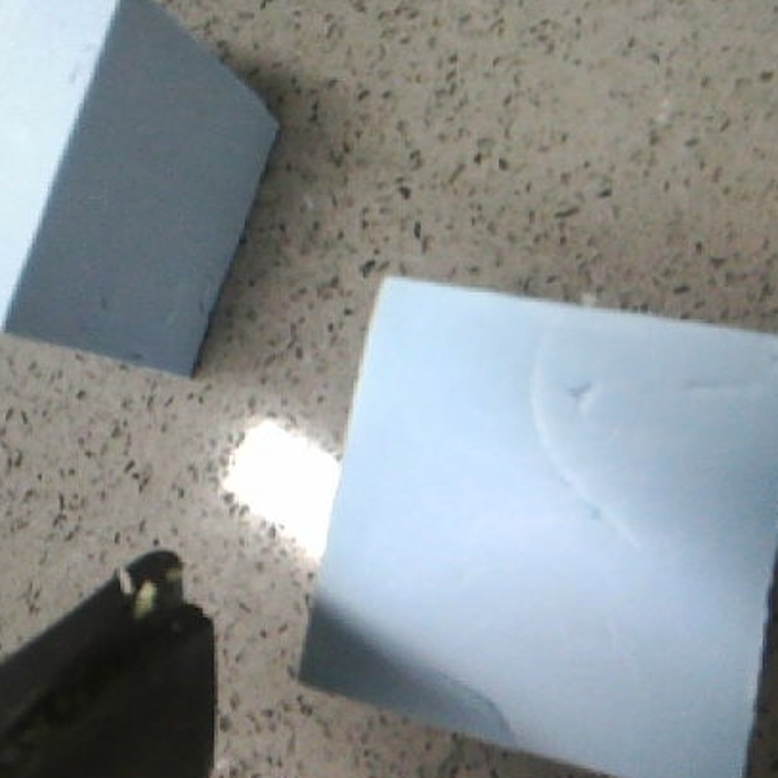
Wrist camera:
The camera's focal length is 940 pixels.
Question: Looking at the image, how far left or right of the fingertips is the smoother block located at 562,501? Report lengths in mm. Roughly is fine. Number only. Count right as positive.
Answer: +8

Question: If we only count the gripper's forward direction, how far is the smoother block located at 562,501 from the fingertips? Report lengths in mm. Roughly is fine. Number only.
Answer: 10

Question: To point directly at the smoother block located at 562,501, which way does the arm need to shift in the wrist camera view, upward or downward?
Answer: up

